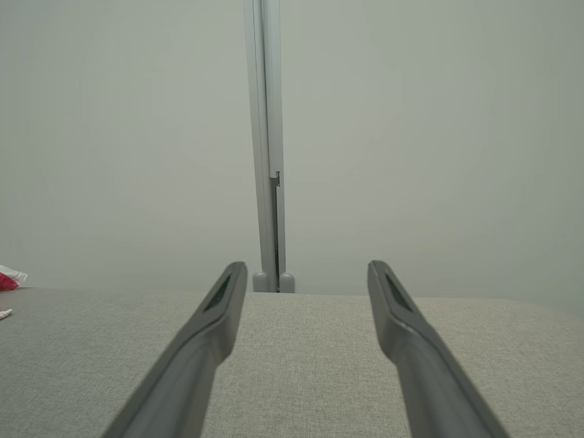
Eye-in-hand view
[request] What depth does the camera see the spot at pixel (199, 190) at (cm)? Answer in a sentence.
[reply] Along the camera's viewing axis, the spot at pixel (199, 190) is 76.6 cm out.
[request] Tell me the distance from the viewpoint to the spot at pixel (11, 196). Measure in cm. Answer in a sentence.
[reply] Relative to the camera, the spot at pixel (11, 196) sits at a depth of 82.2 cm.
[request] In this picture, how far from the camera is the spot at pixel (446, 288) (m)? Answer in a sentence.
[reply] The z-distance from the camera to the spot at pixel (446, 288) is 0.767 m.
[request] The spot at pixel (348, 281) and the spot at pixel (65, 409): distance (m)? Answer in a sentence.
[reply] The spot at pixel (348, 281) and the spot at pixel (65, 409) sit about 0.648 m from each other.
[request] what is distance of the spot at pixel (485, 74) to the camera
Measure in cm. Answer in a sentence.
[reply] From where the picture was taken, the spot at pixel (485, 74) is about 62.4 cm away.
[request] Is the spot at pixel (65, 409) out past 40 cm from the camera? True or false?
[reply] false
